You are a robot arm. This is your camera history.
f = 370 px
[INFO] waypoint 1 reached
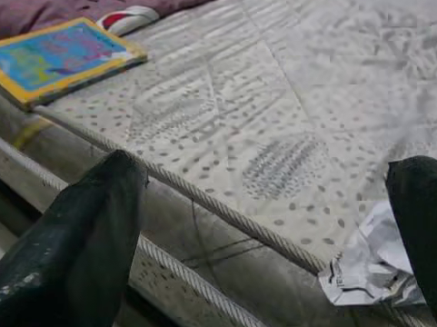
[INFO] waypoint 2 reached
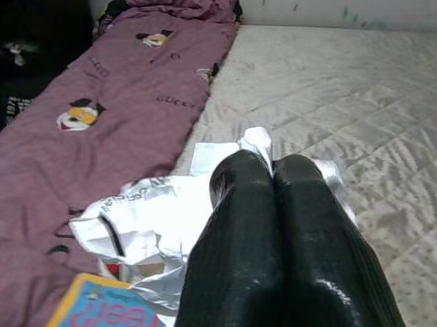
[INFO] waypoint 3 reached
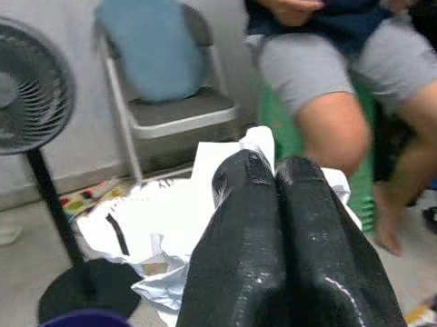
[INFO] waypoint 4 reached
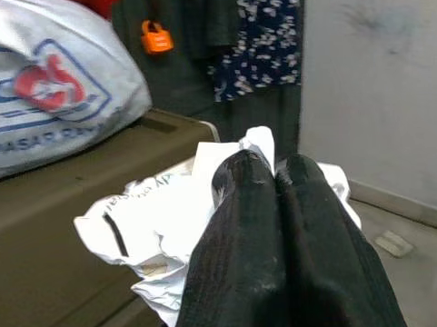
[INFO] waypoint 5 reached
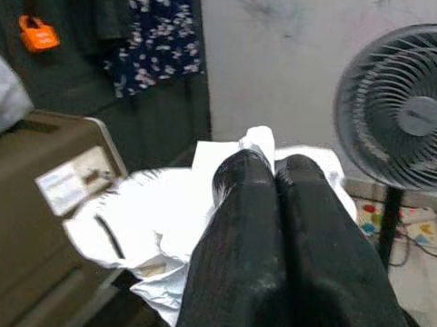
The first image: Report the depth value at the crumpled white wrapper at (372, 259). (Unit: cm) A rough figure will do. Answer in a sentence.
The z-distance from the camera to the crumpled white wrapper at (372, 259) is 24 centimetres.

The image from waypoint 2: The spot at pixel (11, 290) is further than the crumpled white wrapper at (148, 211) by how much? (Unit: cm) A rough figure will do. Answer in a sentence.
The depth gap between the crumpled white wrapper at (148, 211) and the farther spot at pixel (11, 290) is 35 centimetres.

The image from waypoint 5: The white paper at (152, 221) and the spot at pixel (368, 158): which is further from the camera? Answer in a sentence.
Between the white paper at (152, 221) and the spot at pixel (368, 158), the greater distance from the camera belongs to the spot at pixel (368, 158).

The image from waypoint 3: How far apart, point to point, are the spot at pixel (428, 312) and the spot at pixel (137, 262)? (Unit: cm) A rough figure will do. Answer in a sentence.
The vector from the spot at pixel (428, 312) to the spot at pixel (137, 262) has a length of 56 centimetres.

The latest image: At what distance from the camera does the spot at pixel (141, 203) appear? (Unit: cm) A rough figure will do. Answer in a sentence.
The spot at pixel (141, 203) has a depth from the camera of 13 centimetres.

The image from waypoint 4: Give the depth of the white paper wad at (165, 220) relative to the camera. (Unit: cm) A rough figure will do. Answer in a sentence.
The white paper wad at (165, 220) has a depth from the camera of 12 centimetres.

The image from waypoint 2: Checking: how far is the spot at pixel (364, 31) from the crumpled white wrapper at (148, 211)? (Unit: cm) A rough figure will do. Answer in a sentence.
distance from the spot at pixel (364, 31) to the crumpled white wrapper at (148, 211) is roughly 137 centimetres

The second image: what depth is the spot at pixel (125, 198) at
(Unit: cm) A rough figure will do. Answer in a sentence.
Looking through the camera, the spot at pixel (125, 198) is about 12 centimetres away.

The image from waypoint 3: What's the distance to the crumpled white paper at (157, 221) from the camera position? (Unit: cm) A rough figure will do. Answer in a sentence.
The picture puts the crumpled white paper at (157, 221) at a depth of 12 centimetres.

